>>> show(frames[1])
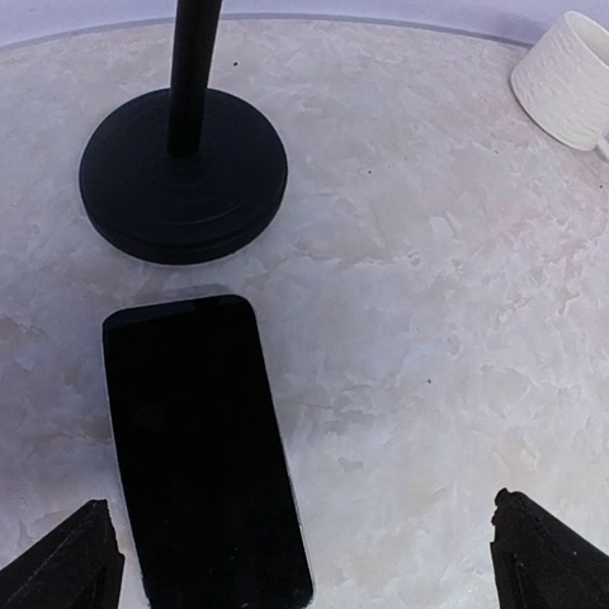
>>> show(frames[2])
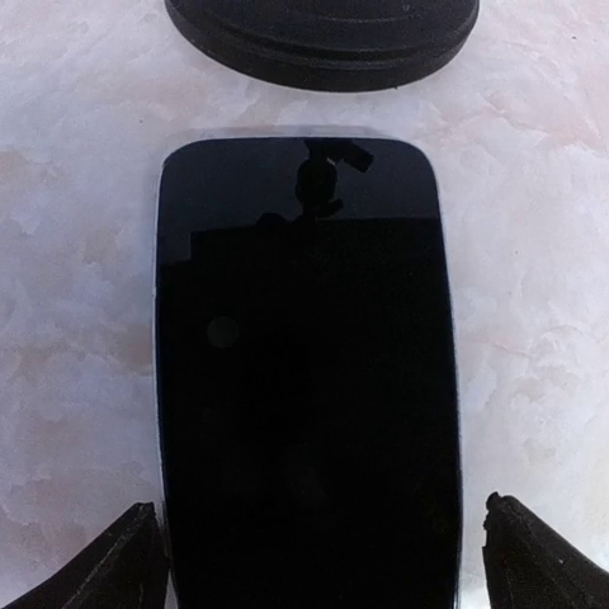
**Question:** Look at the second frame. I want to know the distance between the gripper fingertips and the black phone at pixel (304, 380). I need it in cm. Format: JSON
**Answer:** {"result_cm": 3.4}

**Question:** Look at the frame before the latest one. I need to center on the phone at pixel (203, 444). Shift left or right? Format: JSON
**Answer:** {"result": "left"}

